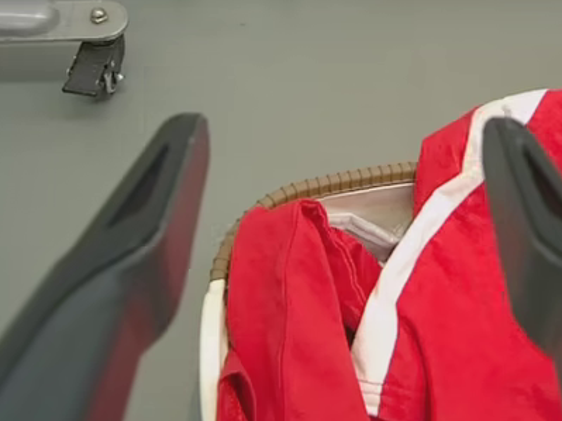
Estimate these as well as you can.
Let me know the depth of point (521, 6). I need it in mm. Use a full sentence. The z-distance from the camera to point (521, 6) is 721 millimetres.
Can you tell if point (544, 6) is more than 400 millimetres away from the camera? yes
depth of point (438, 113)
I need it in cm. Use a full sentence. Point (438, 113) is at a depth of 63.4 centimetres.
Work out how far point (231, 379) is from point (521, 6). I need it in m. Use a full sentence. The Euclidean distance from point (231, 379) to point (521, 6) measures 0.571 metres.
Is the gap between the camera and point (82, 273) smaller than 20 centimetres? yes
